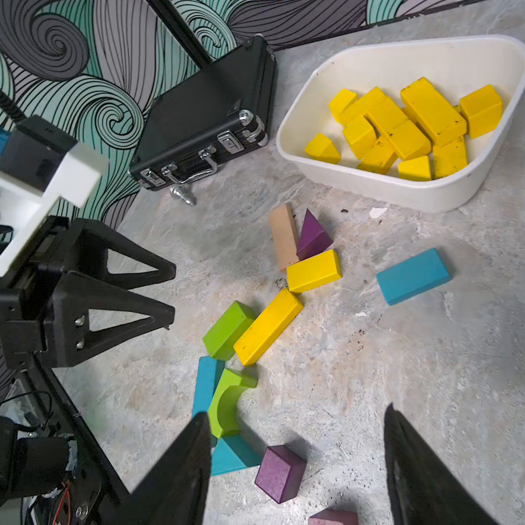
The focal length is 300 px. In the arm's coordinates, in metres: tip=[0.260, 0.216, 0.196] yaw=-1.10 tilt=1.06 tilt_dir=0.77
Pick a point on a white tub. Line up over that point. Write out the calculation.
White tub: pixel (408, 191)
Where the gripper would land: (401, 437)
Gap right in the picture ≈ 0.049 m
Gap up in the picture ≈ 0.180 m
Picture right, in the arm's axes = (cos(yaw), sin(yaw)) = (cos(-1.10), sin(-1.10)) = (0.454, -0.891)
Picture up, in the arm's axes = (-sin(yaw), cos(yaw)) = (0.891, 0.454)
Move = gap right × picture right + gap up × picture up = 0.049 × (0.454, -0.891) + 0.180 × (0.891, 0.454) = (0.183, 0.038) m
New position = tip + move = (0.260, 0.216) + (0.183, 0.038) = (0.443, 0.254) m
Distance to move = √(0.183² + 0.038²) = 0.187 m
Lined up before the move (within 0.02 m)? 0.187 ≥ 0.02, so no
